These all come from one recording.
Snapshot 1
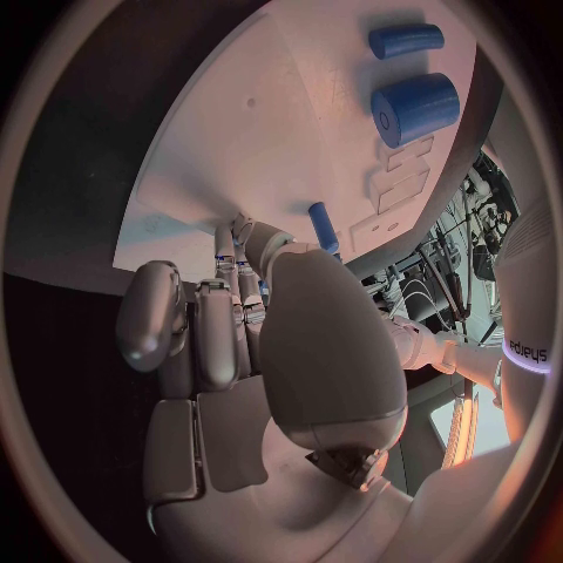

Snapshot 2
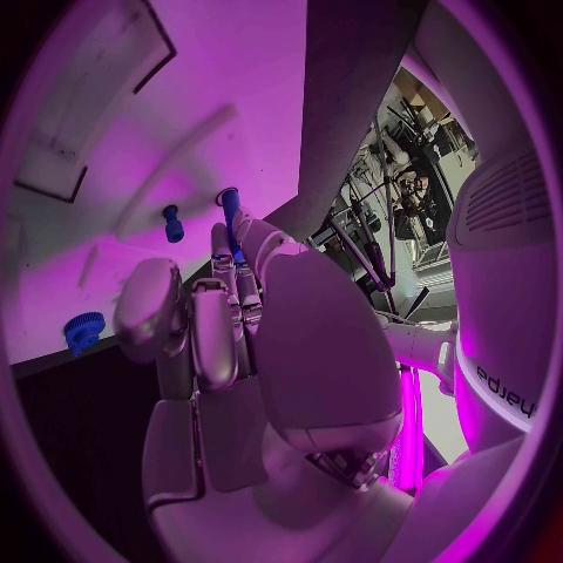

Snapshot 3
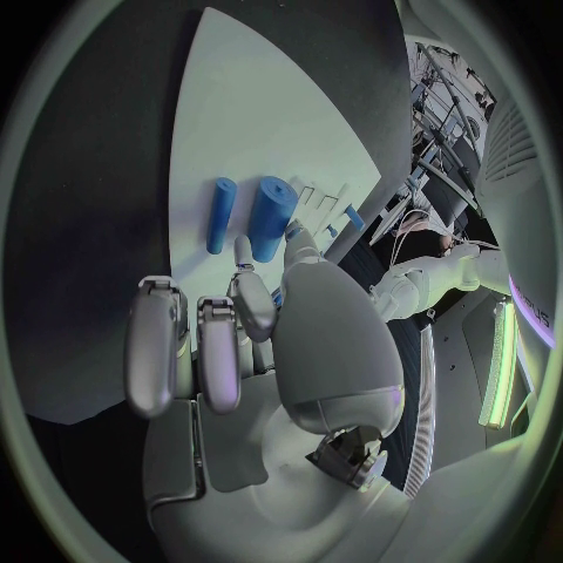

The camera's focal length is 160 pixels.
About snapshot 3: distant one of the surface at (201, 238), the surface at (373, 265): surface at (373, 265)
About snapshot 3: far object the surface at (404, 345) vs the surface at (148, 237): surface at (404, 345)
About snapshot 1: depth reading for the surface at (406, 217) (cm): 23
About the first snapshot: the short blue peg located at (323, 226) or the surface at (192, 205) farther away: short blue peg located at (323, 226)
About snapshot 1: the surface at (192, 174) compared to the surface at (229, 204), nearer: surface at (192, 174)
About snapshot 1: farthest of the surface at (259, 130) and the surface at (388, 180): surface at (388, 180)
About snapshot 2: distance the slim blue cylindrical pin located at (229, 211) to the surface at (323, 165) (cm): 16
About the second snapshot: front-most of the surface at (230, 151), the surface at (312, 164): surface at (230, 151)
